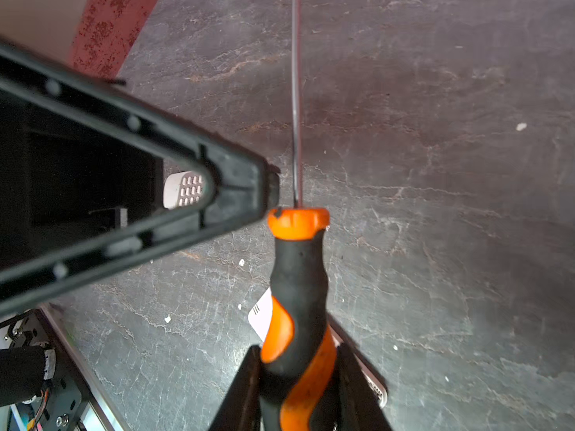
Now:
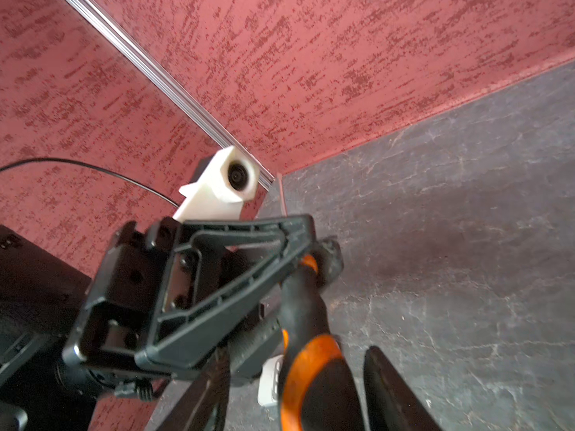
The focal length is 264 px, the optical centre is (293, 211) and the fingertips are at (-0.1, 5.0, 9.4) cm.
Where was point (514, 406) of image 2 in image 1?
[396, 236]
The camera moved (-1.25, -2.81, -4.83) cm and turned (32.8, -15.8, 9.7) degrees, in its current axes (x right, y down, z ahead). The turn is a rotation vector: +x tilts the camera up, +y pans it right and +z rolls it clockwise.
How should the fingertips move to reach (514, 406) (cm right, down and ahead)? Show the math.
Match in image 1: (396, 236)
Lens distortion: small
Corrected for the turn = (396, 236) rotated by (-32.8, 15.8, -9.7) degrees = (561, 407)
Parallax in x = 561 - 514 = 47 px
Pixels from centre = 561 - 293 = 268 px
Depth = (focal length * move right - pixels from centre * move ahead) / parallax = (264 * (-1.25) - 268 * (-4.83)) / 47 = (-330 - (-1294.44)) / 47 = 964.44 / 47 = 20.5 cm
Right of the camera: about 17.3 cm
Down from the camera: about 14.3 cm
Offset = (right, down, depth) - fingertips = (17.3, 14.3, 20.5) - (-0.1, 5.0, 9.4) = (17.4, 9.3, 11.1) cm
Between the fingers? no
